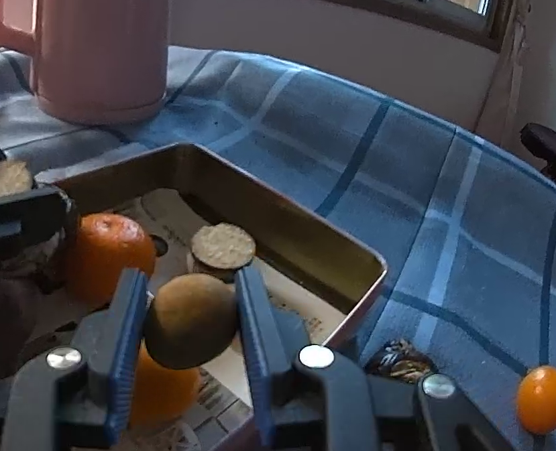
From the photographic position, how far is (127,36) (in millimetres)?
310

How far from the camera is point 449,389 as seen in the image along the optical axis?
0.248 feet

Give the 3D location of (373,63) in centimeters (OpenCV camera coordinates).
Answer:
(40.3, -61.8, 151.1)

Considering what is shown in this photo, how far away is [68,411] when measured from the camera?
6.5 cm

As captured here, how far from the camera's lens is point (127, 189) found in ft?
0.752

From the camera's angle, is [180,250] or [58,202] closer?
[58,202]

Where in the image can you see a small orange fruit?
(544, 398)

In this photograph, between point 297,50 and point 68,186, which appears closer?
point 68,186

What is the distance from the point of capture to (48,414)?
59 mm

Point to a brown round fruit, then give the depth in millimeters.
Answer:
[190, 331], 103 millimeters

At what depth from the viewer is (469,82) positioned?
195.2 cm

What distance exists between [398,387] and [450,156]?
1.061 feet

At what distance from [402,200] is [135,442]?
273 mm

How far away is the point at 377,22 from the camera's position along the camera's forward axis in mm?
1399

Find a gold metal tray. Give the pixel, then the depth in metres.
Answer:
(341,247), 0.213 metres

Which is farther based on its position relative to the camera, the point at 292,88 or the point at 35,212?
the point at 292,88

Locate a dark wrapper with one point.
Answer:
(402, 358)

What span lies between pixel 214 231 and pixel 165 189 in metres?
0.069

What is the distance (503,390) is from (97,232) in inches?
9.54

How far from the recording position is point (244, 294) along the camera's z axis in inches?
4.26

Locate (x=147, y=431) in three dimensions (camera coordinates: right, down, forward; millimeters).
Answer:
(-47, 84, 143)
